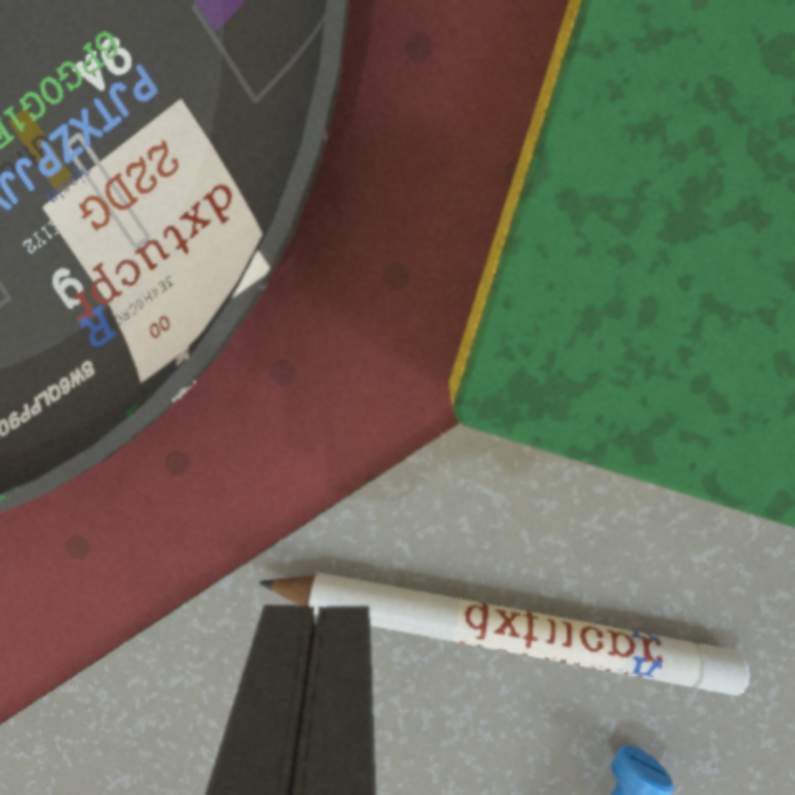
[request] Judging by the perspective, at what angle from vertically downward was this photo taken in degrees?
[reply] 8 degrees
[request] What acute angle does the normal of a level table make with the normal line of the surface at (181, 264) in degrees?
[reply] 21 degrees
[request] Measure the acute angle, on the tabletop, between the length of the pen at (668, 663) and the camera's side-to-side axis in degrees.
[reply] 9 degrees
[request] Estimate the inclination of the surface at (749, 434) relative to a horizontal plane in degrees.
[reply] 0 degrees
